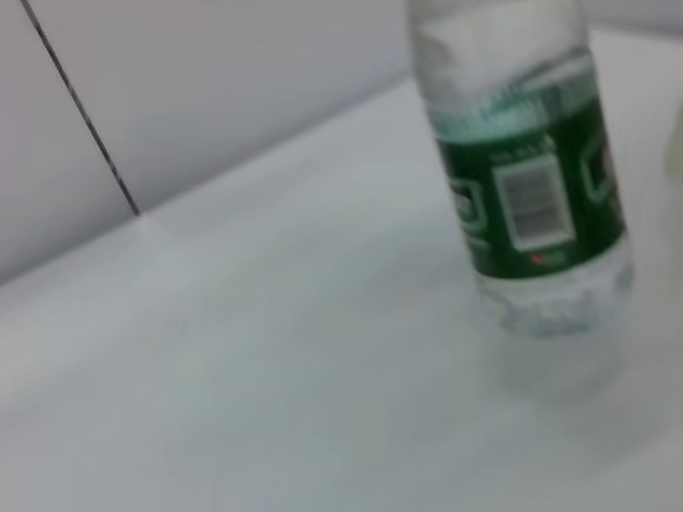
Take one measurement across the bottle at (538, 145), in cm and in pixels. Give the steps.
Real span ≈ 6.2 cm
Opposite edges: (443, 164), (607, 132)
Apparent span = √((607 − 443)² + (164 − 132)²) = 167 px
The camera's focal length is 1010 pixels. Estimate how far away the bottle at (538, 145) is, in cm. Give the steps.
Distance = focal length × real span / apparent span = 1010 × 6.2 / 167 = 37.5 cm
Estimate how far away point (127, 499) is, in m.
0.514
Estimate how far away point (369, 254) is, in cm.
65.5
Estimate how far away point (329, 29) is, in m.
0.900
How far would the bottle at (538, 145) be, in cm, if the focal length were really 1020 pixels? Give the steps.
Distance = focal length × real span / apparent span = 1020 × 6.2 / 167 = 37.9 cm
